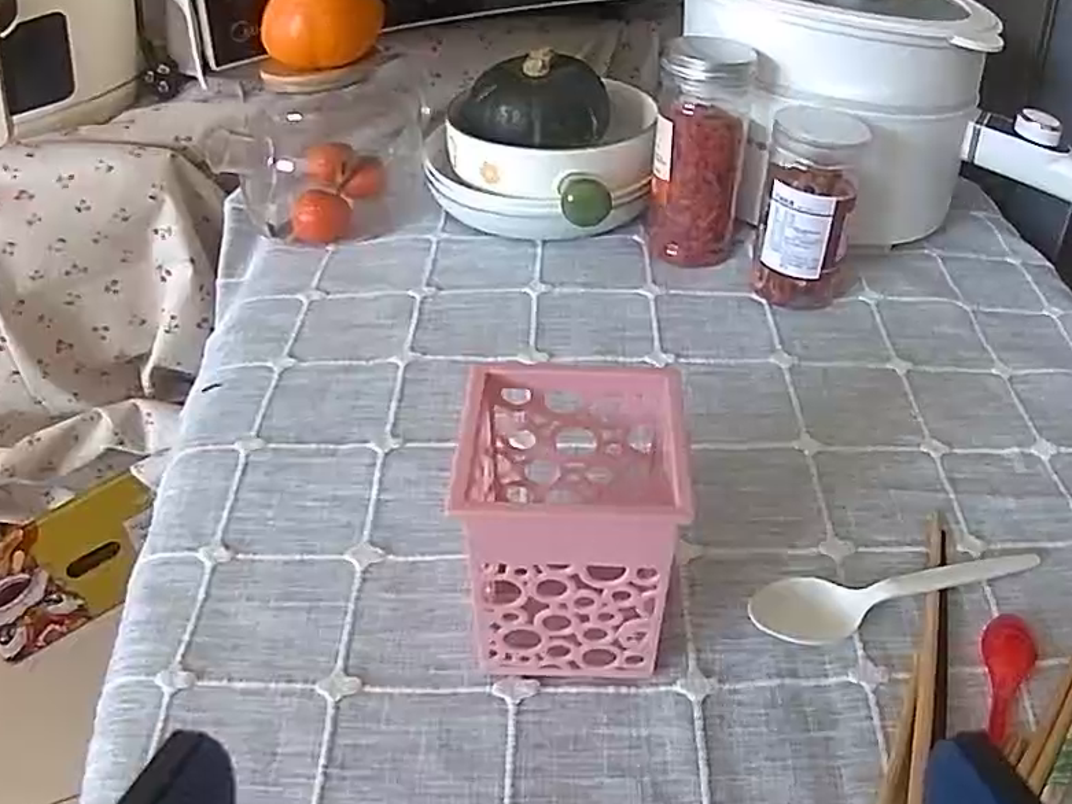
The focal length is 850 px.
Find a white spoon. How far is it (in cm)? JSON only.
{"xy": [868, 598], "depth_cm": 34.0}
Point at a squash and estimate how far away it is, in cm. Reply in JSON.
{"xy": [536, 104], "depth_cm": 50.9}
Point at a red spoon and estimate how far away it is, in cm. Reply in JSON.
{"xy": [1002, 666], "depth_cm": 31.7}
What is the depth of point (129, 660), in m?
0.33
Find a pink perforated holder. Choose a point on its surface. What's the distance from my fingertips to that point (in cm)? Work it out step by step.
Where the fingertips would meet: pixel (573, 725), depth ~ 13.1 cm
Pink perforated holder: pixel (571, 520), depth ~ 25.9 cm
Ahead = object depth - fingertip depth = 25.9 - 13.1 = 12.8 cm
Right of the fingertips ~ -0.1 cm
Down from the fingertips ~ -3.0 cm
Straight-line distance = sqrt(ahead**2 + right**2 + down**2) = sqrt(12.8**2 + (-0.1)**2 + (-3.0)**2) = 13.1 cm
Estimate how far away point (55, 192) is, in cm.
51.4
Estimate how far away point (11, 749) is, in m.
0.61
